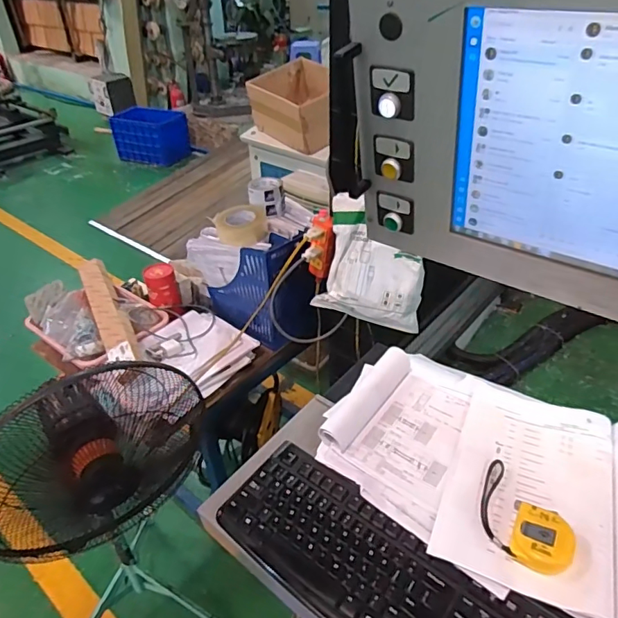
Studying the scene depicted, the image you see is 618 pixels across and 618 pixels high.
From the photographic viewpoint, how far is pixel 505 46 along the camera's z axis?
507mm

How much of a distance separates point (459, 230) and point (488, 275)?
0.076m

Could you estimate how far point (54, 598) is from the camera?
67.68 inches

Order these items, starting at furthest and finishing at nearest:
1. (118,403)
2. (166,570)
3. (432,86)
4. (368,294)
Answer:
(166,570), (118,403), (368,294), (432,86)

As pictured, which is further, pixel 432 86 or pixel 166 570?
pixel 166 570

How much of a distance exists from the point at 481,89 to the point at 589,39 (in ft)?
0.369

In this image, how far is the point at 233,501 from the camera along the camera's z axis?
0.671 metres

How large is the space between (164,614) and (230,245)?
4.027 feet

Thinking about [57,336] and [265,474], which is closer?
[265,474]

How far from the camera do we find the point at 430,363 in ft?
2.845

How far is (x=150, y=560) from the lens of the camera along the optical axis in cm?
168.0

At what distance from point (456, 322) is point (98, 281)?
1.553m

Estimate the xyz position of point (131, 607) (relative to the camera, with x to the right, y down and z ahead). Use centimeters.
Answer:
(-59.2, 99.5, 162.5)

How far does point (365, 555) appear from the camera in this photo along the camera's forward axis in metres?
0.595

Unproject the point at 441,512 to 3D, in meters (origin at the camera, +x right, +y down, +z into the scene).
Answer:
(0.170, 0.261, 0.628)

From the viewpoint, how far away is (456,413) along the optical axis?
2.505ft

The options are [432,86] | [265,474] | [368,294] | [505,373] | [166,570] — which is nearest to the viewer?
[432,86]

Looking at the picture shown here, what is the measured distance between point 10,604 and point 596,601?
1928 mm

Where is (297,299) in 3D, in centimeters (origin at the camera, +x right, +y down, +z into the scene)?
(-3.2, -2.4, 131.9)

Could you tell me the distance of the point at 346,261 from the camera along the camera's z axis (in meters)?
1.039

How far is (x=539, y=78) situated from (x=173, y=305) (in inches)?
48.52

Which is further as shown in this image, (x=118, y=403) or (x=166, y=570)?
(x=166, y=570)

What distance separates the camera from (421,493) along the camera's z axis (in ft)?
2.146
